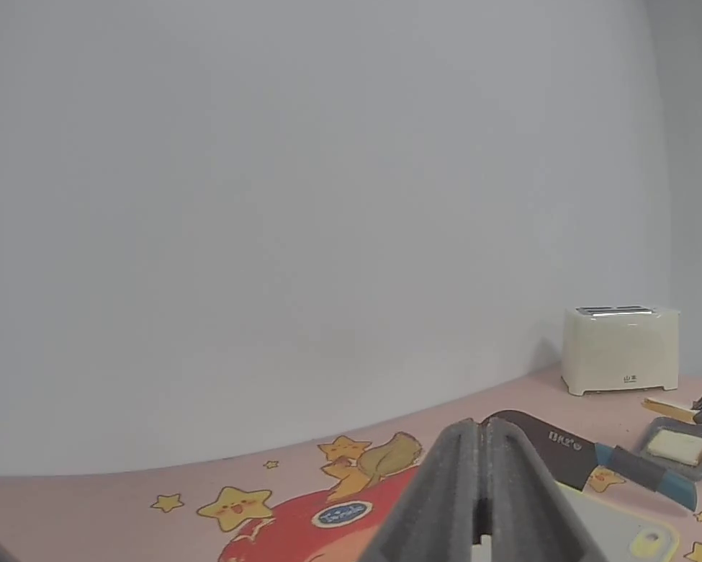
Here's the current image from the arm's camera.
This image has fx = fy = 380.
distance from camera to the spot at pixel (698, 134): 102.2 cm
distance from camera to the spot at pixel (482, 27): 66.5 cm
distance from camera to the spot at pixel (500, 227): 71.2 cm
